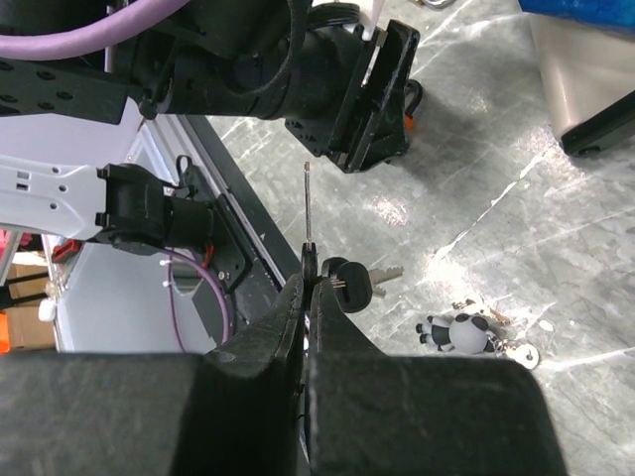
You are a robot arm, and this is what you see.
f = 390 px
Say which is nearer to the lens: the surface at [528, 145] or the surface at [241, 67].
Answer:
That would be the surface at [241, 67].
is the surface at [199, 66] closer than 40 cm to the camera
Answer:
Yes.
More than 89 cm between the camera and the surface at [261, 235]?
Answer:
No.
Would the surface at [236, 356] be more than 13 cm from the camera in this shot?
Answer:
No.
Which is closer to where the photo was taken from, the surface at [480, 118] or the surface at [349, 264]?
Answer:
The surface at [349, 264] is the nearer one.
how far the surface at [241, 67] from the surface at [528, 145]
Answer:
approx 20.5 cm
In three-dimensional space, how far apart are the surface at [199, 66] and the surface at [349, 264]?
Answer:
The distance is about 12.0 cm.
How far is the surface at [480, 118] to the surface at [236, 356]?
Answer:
approx 29.0 cm
